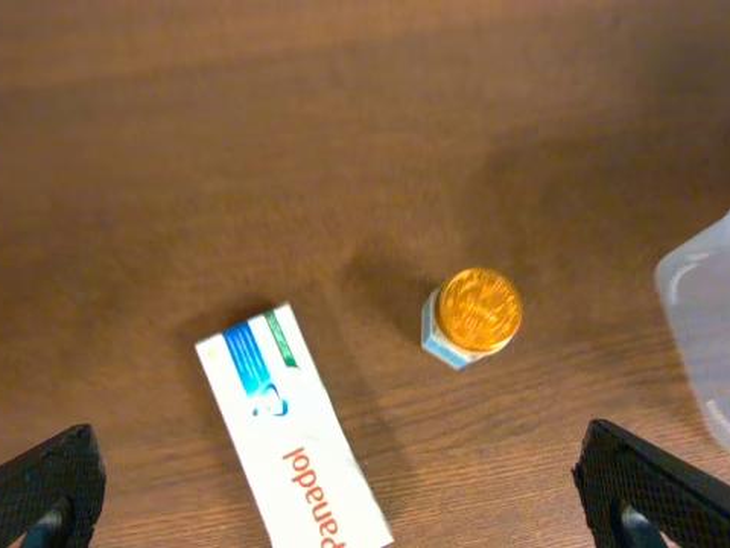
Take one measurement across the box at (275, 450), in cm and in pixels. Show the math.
Actual span ≈ 4.9 cm
Edges: (242, 466), (338, 423)
Apparent span = √((338 - 242)² + (466 - 423)²) = 105 px
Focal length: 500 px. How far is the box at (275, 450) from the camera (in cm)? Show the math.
Distance from the camera = focal length · actual span / apparent span = 500 · 4.9 / 105 = 23.3 cm
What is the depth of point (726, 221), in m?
0.23
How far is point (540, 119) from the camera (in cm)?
32.8
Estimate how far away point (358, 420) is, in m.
0.26
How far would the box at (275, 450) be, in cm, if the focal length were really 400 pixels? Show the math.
Distance from the camera = focal length · actual span / apparent span = 400 · 4.9 / 105 = 18.7 cm
